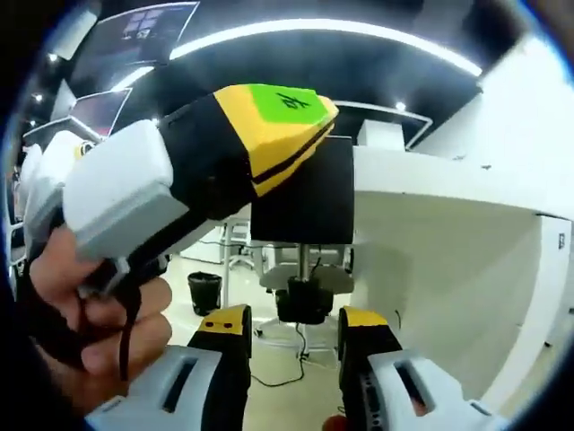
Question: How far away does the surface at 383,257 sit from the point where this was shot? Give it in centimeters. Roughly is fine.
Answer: I'd say 69 centimeters.

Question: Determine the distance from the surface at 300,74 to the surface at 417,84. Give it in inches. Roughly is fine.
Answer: Straight line: 72 inches.

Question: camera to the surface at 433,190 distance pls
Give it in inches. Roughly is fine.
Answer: It's roughly 3 inches from the lens.

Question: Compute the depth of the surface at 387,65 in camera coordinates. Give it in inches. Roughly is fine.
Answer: I'd estimate 70 inches.

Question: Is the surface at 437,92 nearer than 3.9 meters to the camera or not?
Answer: Yes.

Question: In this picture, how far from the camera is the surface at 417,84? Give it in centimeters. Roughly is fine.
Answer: The depth is 195 centimeters.

